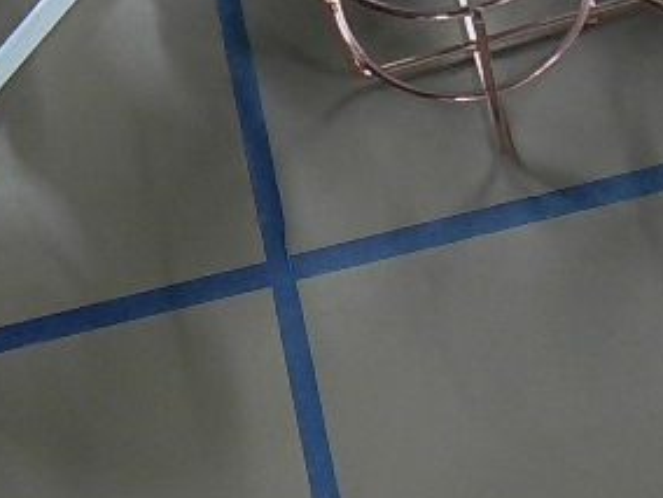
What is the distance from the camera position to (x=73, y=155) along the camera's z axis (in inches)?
17.36

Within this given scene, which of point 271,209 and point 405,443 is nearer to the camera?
point 405,443

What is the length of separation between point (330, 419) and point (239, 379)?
38 millimetres

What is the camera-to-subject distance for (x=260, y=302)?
0.410m

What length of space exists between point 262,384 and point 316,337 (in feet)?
0.086

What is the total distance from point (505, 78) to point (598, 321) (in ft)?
0.324

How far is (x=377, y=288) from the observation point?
401 millimetres

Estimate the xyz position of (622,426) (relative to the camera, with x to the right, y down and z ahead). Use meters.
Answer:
(0.102, 0.062, 0.369)

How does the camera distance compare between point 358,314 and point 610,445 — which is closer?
point 610,445

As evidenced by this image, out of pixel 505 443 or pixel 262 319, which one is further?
pixel 262 319

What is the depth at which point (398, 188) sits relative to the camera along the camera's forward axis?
1.340ft

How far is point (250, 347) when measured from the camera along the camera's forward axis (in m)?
0.406

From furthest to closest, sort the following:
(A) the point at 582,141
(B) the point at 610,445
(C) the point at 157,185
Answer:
(C) the point at 157,185 > (A) the point at 582,141 > (B) the point at 610,445

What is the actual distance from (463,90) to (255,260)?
101 millimetres

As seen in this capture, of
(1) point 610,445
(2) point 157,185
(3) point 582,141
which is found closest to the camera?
(1) point 610,445

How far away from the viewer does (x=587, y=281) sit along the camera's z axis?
384 millimetres

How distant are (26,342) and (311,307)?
0.111m

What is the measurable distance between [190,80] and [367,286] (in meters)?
0.109

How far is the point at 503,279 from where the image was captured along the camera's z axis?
39.1 cm

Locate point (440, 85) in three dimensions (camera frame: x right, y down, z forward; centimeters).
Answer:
(4.1, -6.2, 41.5)

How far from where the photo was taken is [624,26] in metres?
0.404

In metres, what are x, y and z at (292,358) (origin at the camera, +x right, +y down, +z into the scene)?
(-0.014, 0.040, 0.402)

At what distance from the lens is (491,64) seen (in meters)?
0.410
